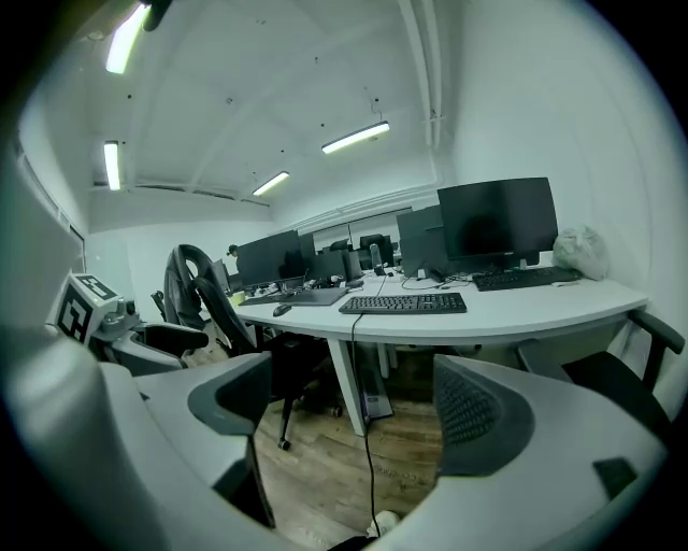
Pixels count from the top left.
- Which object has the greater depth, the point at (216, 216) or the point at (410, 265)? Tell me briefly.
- That's the point at (216, 216).
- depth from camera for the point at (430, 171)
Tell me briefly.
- I'd estimate 2.89 m.
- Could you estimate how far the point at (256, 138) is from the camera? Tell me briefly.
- About 2.32 m.
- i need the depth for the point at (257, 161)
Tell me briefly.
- 3.06 m, roughly.
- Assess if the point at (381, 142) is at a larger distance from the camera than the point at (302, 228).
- nope
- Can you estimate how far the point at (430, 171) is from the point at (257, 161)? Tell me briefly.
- Close to 3.88 m.
